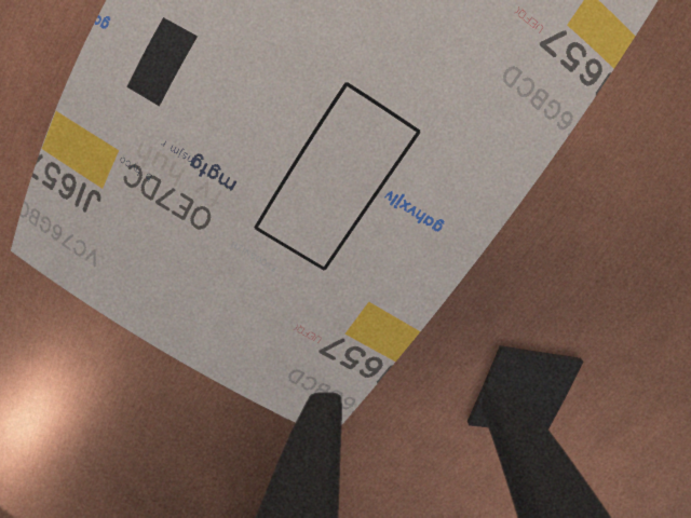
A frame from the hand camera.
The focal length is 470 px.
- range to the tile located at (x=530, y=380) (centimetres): 23.3
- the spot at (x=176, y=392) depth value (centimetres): 24.4
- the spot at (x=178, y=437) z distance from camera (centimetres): 25.7
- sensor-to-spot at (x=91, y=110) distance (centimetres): 18.8
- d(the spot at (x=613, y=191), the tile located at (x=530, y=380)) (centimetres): 10.8
